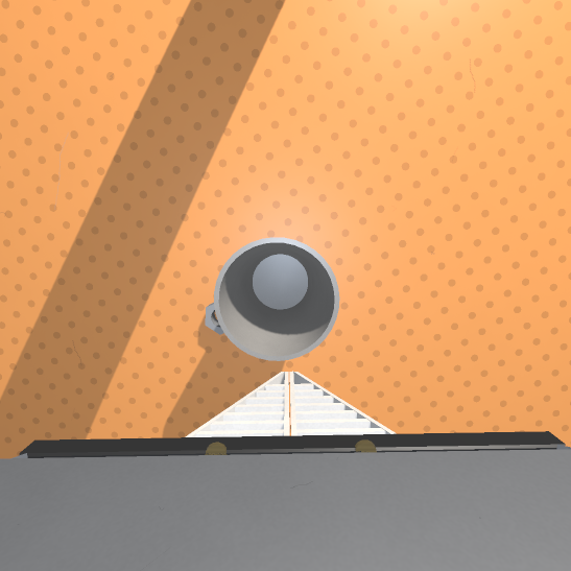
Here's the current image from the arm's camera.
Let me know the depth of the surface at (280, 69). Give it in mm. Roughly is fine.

approx. 266 mm

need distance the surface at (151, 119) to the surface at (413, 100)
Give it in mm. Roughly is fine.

approx. 206 mm

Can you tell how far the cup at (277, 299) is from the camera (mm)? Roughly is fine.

approx. 287 mm

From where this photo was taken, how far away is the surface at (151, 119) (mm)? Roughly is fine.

approx. 272 mm

